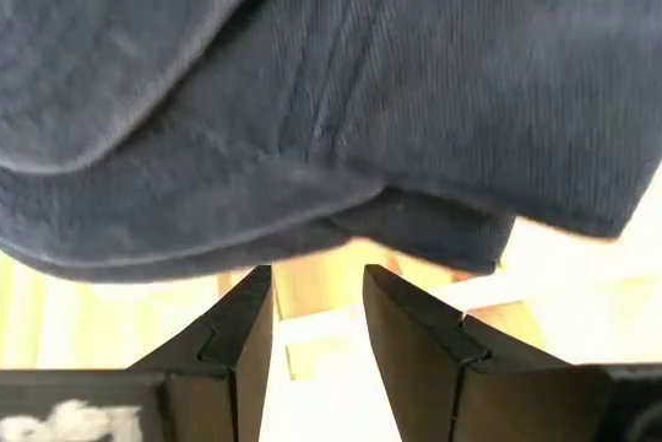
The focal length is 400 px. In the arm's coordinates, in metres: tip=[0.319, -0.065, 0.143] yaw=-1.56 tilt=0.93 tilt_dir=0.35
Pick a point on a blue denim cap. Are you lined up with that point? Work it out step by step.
Blue denim cap: pixel (265, 123)
Spot straight below the gripper: (411, 364)
Offset right in the picture ~ 0.002 m
Offset up in the picture ~ 0.021 m
Picture right, in the arm's axes = (cos(yaw), sin(yaw)) = (cos(-1.56), sin(-1.56)) = (0.011, -1.000)
Picture up, in the arm's axes = (-sin(yaw), cos(yaw)) = (1.000, 0.011)
Move = offset right * picture right + offset up * picture up = 0.002 * (0.011, -1.000) + 0.021 * (1.000, 0.011) = (0.021, -0.002) m
Goal = tip + move = (0.319, -0.065) + (0.021, -0.002) = (0.340, -0.067) m
Distance to move = sqrt(0.021**2 + (-0.002)**2) = 0.021 m
Lined up (within 0.02 m)? 0.021 >= 0.02, so no
